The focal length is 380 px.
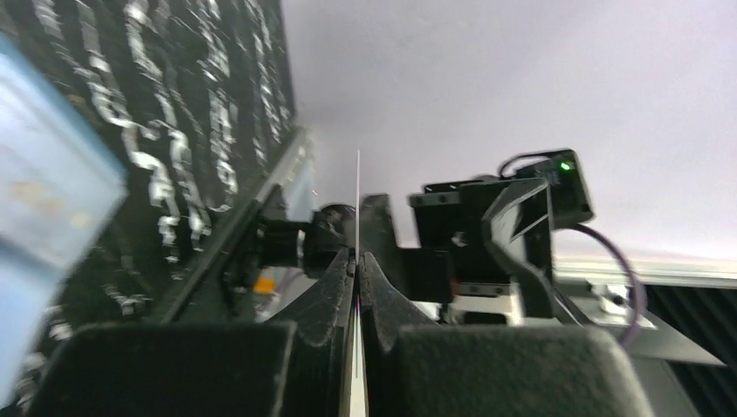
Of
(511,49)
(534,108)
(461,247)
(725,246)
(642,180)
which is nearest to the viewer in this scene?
(461,247)

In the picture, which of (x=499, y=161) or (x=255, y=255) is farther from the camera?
(x=499, y=161)

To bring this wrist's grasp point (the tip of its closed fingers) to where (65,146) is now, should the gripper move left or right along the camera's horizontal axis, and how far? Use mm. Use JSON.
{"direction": "left", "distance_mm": 155}

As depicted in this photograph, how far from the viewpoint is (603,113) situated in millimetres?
614

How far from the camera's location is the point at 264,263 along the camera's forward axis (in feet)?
1.587

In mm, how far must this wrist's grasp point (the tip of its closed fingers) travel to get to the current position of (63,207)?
166

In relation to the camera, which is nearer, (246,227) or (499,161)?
(246,227)

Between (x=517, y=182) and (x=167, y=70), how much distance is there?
0.280 meters

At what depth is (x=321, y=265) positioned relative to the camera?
1.458 feet

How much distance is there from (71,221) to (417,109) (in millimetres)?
550

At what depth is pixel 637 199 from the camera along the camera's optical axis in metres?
0.700

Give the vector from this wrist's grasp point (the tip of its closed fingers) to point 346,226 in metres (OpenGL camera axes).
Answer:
(-0.016, 0.001, -0.295)

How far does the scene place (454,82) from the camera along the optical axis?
61.8cm

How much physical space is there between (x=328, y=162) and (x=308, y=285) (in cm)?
24.3

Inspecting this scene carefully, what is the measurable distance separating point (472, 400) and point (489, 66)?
648 millimetres

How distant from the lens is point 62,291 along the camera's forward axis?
213 mm

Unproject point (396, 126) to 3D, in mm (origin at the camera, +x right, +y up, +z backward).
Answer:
(63, 155, -679)

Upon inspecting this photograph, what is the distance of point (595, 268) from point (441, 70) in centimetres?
52.3

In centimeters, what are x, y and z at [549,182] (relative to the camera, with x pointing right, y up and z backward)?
(15.8, 2.5, -31.4)

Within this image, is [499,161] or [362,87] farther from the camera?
[499,161]

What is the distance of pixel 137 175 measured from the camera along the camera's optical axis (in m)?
0.271

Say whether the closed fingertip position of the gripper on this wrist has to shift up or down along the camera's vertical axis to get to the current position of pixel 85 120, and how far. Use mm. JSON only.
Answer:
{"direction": "up", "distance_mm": 73}

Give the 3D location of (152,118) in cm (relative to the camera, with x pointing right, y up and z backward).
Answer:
(-15.9, 7.1, -28.4)

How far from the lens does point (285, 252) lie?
1.528ft

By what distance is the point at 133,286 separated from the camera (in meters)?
0.270

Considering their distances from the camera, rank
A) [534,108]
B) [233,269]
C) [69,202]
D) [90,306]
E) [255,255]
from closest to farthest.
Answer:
[69,202], [90,306], [233,269], [255,255], [534,108]

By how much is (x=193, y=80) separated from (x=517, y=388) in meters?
0.373
